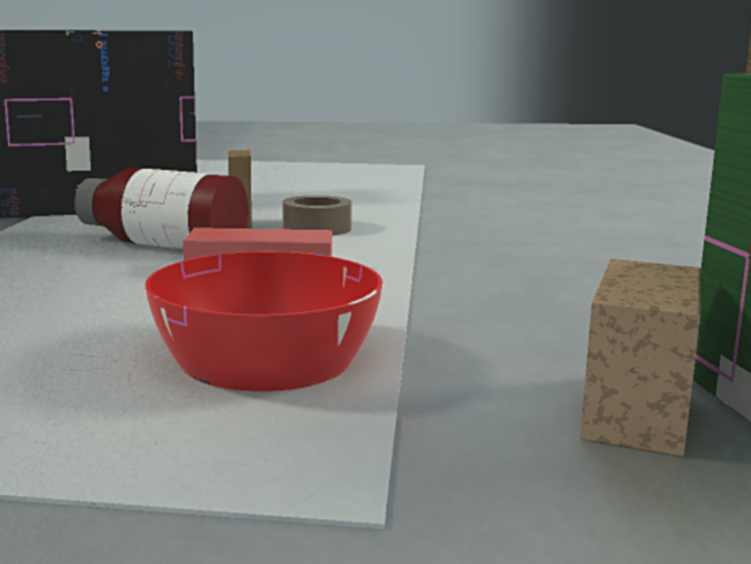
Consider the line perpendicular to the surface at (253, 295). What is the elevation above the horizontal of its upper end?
~23°
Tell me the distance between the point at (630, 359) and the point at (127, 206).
~0.334 m
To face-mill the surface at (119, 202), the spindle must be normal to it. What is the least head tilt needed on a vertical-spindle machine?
~74°
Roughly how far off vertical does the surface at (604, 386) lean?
~0°
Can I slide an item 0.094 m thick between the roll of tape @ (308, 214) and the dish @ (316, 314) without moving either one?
yes
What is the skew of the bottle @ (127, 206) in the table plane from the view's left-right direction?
~20°
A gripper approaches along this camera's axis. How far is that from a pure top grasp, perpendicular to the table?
~74°
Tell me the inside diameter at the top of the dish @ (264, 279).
~0.092 m
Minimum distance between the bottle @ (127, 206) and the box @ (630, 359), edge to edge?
~0.245 m
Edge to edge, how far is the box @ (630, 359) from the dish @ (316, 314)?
~0.081 m
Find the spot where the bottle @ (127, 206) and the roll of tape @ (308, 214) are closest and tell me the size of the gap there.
~0.042 m
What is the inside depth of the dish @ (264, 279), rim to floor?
~0.031 m
